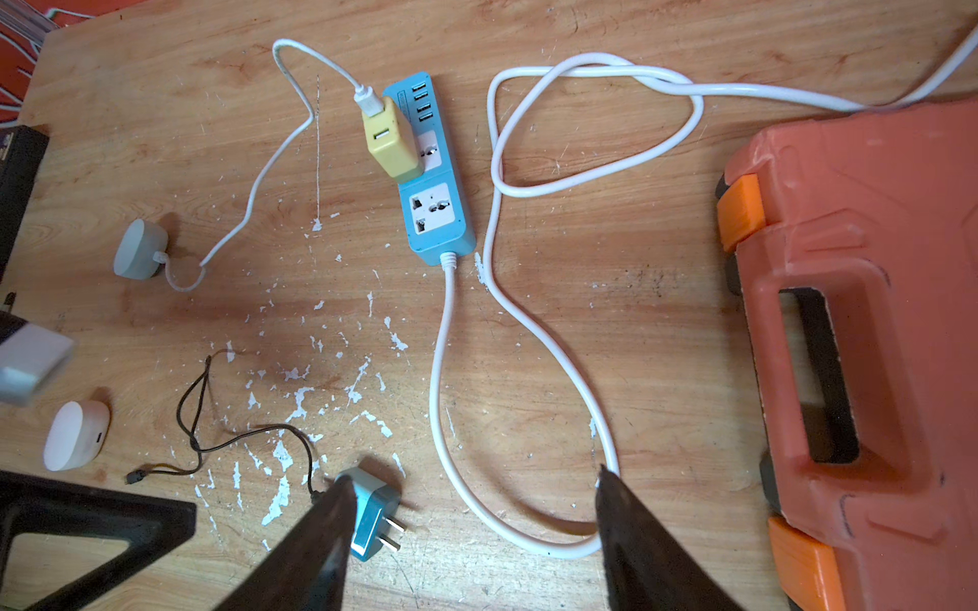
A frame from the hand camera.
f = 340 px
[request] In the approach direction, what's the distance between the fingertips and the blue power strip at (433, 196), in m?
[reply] Estimated 0.221 m.
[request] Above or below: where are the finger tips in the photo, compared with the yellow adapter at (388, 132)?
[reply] The finger tips appear below the yellow adapter at (388, 132) in the photo.
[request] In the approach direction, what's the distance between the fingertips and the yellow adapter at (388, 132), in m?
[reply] Estimated 0.206 m.
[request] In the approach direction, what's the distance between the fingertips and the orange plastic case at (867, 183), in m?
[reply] Estimated 0.128 m.
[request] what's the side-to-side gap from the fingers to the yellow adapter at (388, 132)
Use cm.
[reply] 6.7 cm to the left to line up with the yellow adapter at (388, 132).
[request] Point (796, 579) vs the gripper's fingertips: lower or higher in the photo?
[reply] In the photo, point (796, 579) appears lower than the gripper's fingertips.
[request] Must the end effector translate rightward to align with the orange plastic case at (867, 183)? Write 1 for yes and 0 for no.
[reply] 1
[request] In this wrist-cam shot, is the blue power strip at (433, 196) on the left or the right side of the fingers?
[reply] Pretty sure it's left.
